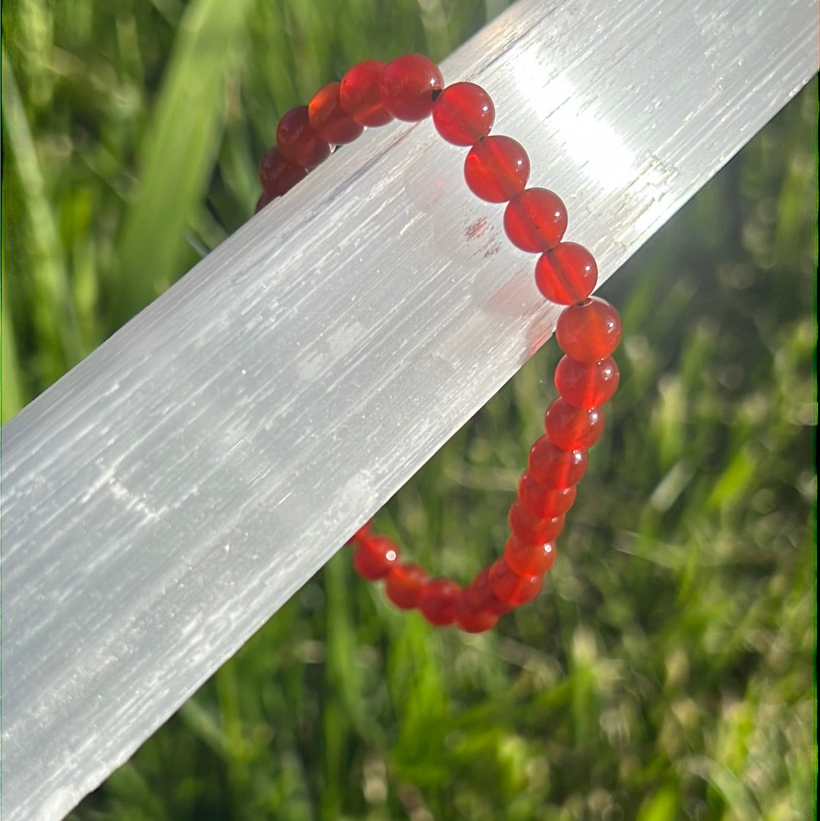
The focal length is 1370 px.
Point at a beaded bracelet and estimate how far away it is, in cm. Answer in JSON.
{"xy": [556, 284], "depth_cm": 15.8}
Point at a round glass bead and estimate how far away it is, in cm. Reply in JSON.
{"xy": [496, 168], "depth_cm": 15.4}
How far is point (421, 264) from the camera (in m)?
0.154
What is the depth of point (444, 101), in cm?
15.4
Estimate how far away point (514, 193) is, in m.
0.153
